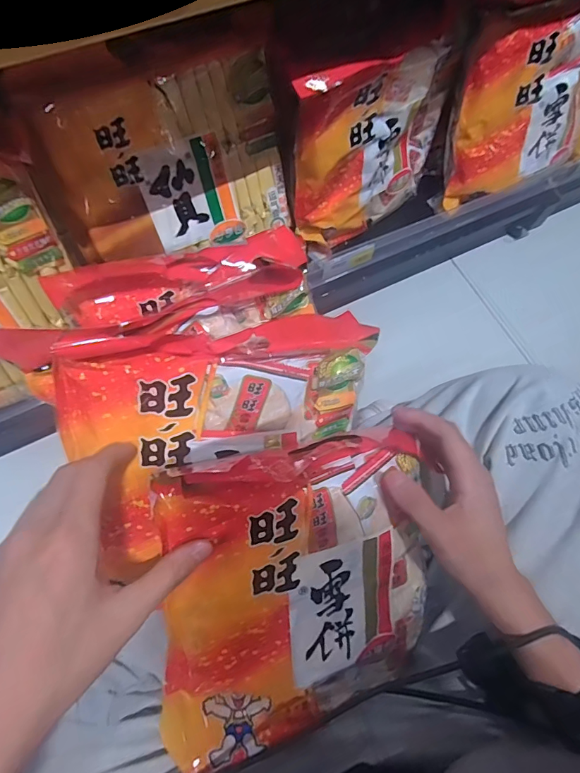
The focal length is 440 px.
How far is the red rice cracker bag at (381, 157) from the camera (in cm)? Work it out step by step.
Endpoints: (444, 40), (309, 244)
Actual span: about 29.7 cm
Span in pixels = sqrt((444 - 309)^2 + (244 - 40)^2) = 245 px
Distance = focal length * actual span / span in pixels = 440 * 29.7 / 245 = 53.3 cm
